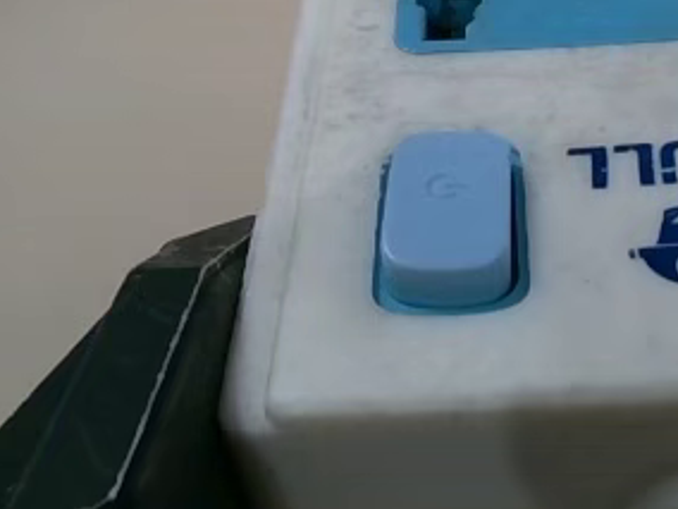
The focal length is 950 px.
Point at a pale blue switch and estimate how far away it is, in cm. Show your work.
Location: (450, 197)
Edges: (383, 221), (512, 221)
Size in the image = 512 - 383 = 129 px
True size ≈ 1.0 cm
Depth = focal length * true size / size in the image = 950 * 1.0 / 129 = 7.4 cm
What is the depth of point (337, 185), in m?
0.084
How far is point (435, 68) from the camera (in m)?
0.096
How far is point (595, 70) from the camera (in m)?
0.094
